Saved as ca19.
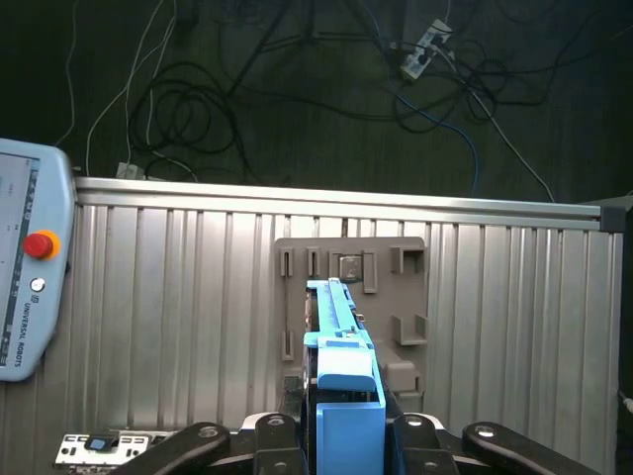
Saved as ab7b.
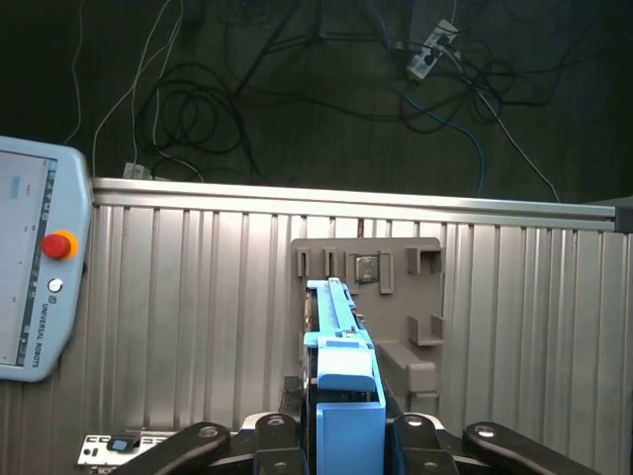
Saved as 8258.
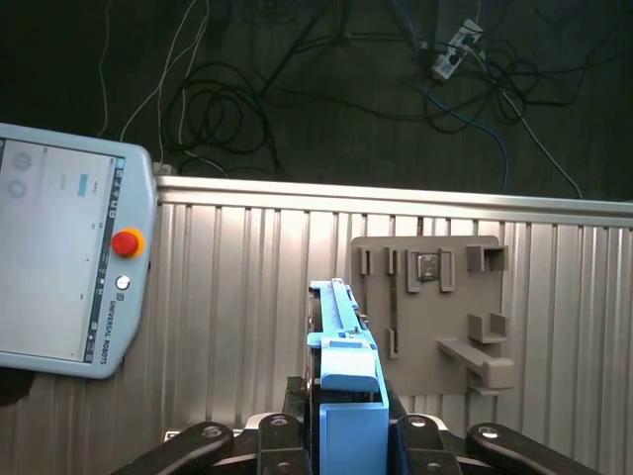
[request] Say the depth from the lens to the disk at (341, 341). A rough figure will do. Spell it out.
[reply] twelve centimetres
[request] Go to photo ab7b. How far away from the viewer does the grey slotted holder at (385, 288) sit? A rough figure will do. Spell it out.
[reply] fifty-three centimetres
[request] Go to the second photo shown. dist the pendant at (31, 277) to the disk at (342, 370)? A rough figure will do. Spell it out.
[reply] fifty-two centimetres
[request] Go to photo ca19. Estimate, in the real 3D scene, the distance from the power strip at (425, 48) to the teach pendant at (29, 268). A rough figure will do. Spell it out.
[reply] one hundred thirty-eight centimetres
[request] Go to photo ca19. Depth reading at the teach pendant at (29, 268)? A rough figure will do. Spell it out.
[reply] forty-eight centimetres
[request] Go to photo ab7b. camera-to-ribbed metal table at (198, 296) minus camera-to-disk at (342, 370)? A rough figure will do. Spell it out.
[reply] forty-one centimetres
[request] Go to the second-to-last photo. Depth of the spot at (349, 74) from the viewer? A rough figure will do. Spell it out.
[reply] one hundred thirty-eight centimetres
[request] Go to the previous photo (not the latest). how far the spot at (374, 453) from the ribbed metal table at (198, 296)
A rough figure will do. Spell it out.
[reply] forty-five centimetres
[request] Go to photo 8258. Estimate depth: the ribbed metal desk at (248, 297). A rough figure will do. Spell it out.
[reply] fifty-three centimetres
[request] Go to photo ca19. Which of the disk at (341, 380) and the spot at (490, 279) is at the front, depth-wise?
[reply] the disk at (341, 380)
